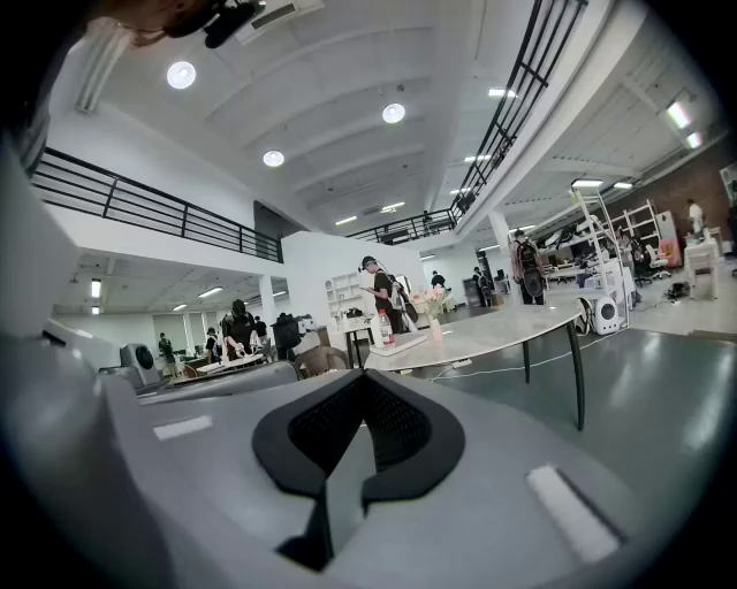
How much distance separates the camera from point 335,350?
5.782 ft

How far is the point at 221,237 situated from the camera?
3293mm

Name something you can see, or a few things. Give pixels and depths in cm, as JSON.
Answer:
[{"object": "round-edged white table", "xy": [508, 328], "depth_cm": 72.7}, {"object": "small pale vase", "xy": [435, 328], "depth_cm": 87.5}, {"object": "bottle", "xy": [386, 328], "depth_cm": 91.7}]

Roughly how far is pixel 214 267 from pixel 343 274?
9.754 ft

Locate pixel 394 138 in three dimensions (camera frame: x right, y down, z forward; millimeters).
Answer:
(823, -4904, 4598)

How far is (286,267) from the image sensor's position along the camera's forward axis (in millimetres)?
4926

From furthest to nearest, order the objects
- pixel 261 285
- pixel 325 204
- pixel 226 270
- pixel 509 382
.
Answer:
pixel 325 204 > pixel 261 285 > pixel 226 270 > pixel 509 382

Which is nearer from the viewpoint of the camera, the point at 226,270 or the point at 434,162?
the point at 226,270

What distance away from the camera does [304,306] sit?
4.698 meters

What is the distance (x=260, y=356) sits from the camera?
1.956m

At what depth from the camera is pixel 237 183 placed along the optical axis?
388.4 cm

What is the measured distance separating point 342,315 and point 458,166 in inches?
286.64

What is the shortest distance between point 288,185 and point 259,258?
340.9cm

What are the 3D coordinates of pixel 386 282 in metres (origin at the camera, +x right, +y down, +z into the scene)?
(0.213, -0.086, 2.137)

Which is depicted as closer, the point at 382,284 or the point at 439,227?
the point at 382,284

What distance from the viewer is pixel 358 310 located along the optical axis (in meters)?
4.064

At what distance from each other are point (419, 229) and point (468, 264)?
2.228 meters

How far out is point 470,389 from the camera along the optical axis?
55.29 inches
